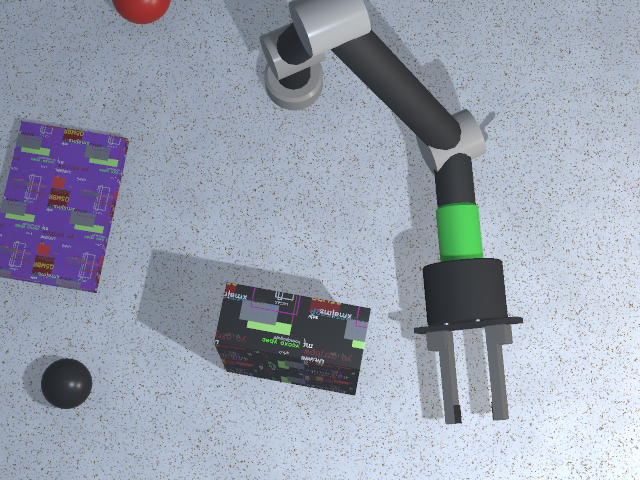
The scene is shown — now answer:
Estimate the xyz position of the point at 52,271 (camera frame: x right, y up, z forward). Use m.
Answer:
(-0.309, -0.036, 1.513)

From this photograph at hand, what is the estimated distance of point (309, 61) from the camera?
1.47 meters

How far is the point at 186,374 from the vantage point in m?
1.50

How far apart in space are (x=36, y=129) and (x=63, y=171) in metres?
0.06

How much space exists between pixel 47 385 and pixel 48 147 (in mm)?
290

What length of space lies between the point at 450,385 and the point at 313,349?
158mm

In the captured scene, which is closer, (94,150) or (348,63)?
(348,63)

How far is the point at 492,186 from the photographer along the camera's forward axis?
155.5cm

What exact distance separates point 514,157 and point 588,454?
1.175ft

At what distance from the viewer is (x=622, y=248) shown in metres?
1.54

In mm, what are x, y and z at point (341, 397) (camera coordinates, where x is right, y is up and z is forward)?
(24, -179, 1492)

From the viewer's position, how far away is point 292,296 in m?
1.33

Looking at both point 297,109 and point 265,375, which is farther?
point 297,109

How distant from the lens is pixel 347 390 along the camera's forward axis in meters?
1.46

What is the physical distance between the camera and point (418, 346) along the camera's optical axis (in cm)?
150.7

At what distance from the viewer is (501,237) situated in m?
1.54

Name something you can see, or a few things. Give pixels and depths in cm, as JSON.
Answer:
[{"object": "box", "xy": [291, 338], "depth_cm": 131.8}, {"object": "book", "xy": [60, 205], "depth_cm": 153.3}]

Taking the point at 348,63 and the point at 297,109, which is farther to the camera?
the point at 297,109
